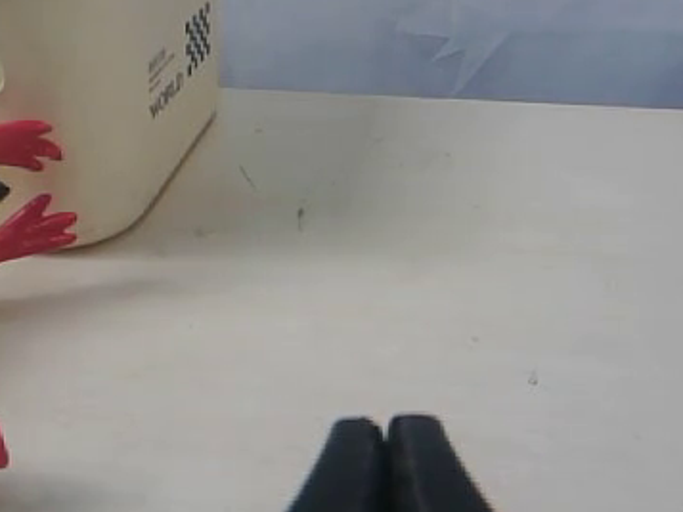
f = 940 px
- At what distance from the camera does the spot at pixel column 374, row 214 appear?
A. 40 inches
B. 11 inches
C. 78 inches
D. 21 inches
- D
- Please tell me the depth of the spot at pixel column 291, row 396 as seen from the camera.
A. 9 inches
B. 50 inches
C. 28 inches
D. 16 inches
- D
- Depth reading at the spot at pixel column 282, row 209?
A. 21 inches
B. 30 inches
- A
- What is the Euclidean distance between the spot at pixel column 291, row 396 and the spot at pixel column 358, row 155?
A. 17 inches
B. 9 inches
- B
- What is the distance between the camera and the spot at pixel column 358, row 155?
A. 23 inches
B. 11 inches
- A
- distance the spot at pixel column 286, row 224 and the spot at pixel column 374, row 214
A. 2 inches
B. 1 inch
- A
- In terms of depth, which comes first from the camera: the spot at pixel column 286, row 224 or the spot at pixel column 341, row 144?
A. the spot at pixel column 286, row 224
B. the spot at pixel column 341, row 144
- A
